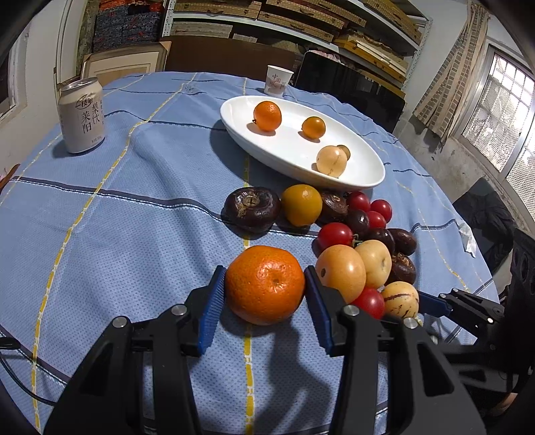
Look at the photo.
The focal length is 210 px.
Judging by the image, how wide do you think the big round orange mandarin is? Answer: 0.043 m
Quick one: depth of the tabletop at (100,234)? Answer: 0.123 m
